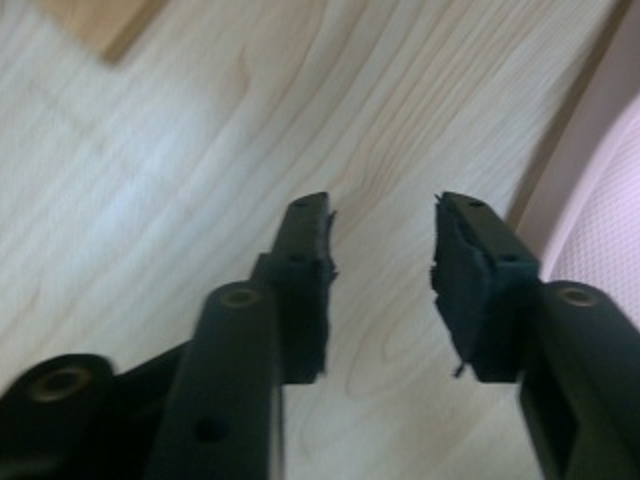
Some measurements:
Guess how far the surface at 291,301 is from the lens. No need to be exact.
Answer:
8 cm.
Guess how far the surface at 11,301 is from the lens. No need to be exact.
Answer:
21 cm.
Guess how far the surface at 129,259 is from the lens. No need to be exact.
Answer:
20 cm.
Guess how far the surface at 53,135 is from the lens. No need to be exact.
Answer:
20 cm.
Guess how far the surface at 181,65 is from the lens. No need to be exact.
Answer:
19 cm.
Guess how far the surface at 339,147 is from the lens. No need to be exact.
Answer:
18 cm.
The surface at 431,137 — depth? No need to be exact.
Answer:
18 cm.
How distant is the surface at 339,147 from the surface at 431,137? No need to be exact.
Answer:
4 cm.
